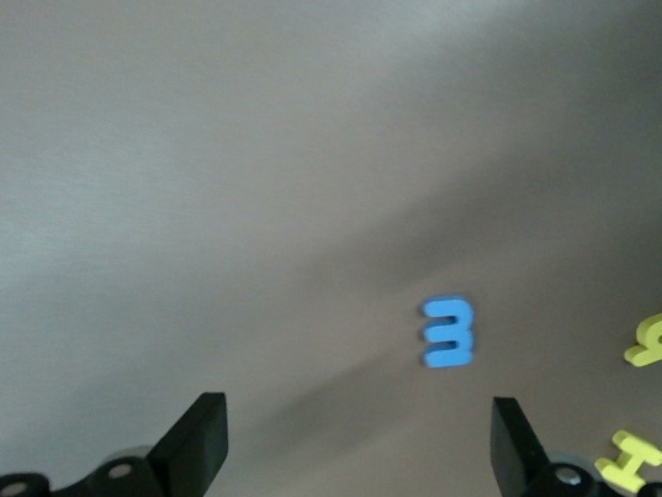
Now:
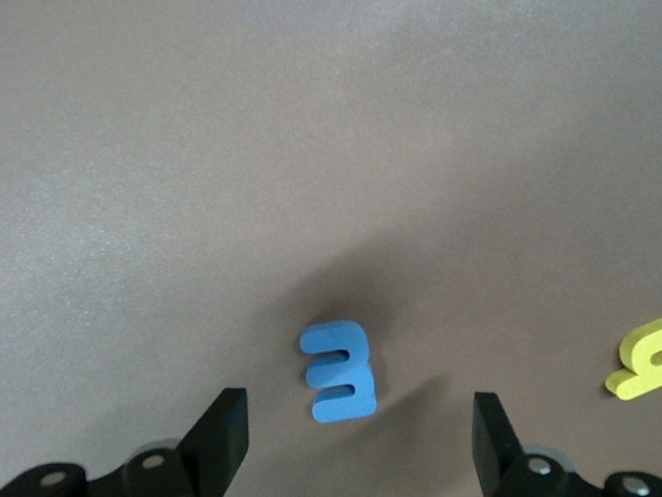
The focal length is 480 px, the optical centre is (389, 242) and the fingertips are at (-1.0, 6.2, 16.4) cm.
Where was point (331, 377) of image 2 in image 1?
[442, 335]
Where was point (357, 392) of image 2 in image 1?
[460, 347]
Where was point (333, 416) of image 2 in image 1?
[442, 362]
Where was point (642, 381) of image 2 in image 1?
[651, 354]
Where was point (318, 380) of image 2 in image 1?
[433, 336]
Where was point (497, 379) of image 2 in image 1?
[550, 346]
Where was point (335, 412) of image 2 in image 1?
[444, 360]
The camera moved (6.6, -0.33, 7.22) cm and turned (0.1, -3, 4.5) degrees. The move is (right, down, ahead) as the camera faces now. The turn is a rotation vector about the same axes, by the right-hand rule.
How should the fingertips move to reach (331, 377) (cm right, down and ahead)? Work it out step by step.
Match in image 1: (442, 335)
Lens distortion: small
Corrected for the turn = (442, 335) rotated by (-0.1, 3, -4.5) degrees = (475, 331)
Disparity in x = 475 − 331 = 144 px
Pixels from centre = 475 − 389 = 86 px
Depth = (focal length × move right − pixels from centre × move ahead) / disparity = (480 × 6.6 − 86 × 7.22) / 144 = (3168 − 620.92) / 144 = 2547.08 / 144 = 17.7 cm
Right of the camera = (x − centre x) × depth / focal length = (331 − 389) × 17.7 / 480 = -2.1 cm
Down from the camera = (y − centre y) × depth / focal length = (377 − 242) × 17.7 / 480 = 5.0 cm
From the fingertips = (right, down, depth) − fingertips = (-2.1, 5.0, 17.7) − (-1.0, 6.2, 16.4) = (-1.1, -1.2, 1.3) cm
Would the fingertips close on that exact spot? maybe
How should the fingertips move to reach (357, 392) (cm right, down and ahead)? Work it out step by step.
Match in image 1: (460, 347)
Lens distortion: small
Corrected for the turn = (460, 347) rotated by (-0.1, 3, -4.5) degrees = (494, 342)
Disparity in x = 494 − 357 = 137 px
Pixels from centre = 494 − 389 = 105 px
Depth = (focal length × move right − pixels from centre × move ahead) / disparity = (480 × 6.6 − 105 × 7.22) / 137 = (3168 − 758.1) / 137 = 2409.9 / 137 = 17.6 cm
Right of the camera = (x − centre x) × depth / focal length = (357 − 389) × 17.6 / 480 = -1.2 cm
Down from the camera = (y − centre y) × depth / focal length = (392 − 242) × 17.6 / 480 = 5.5 cm
From the fingertips = (right, down, depth) − fingertips = (-1.2, 5.5, 17.6) − (-1.0, 6.2, 16.4) = (-0.2, -0.7, 1.2) cm
Would the fingertips close on that exact spot? maybe
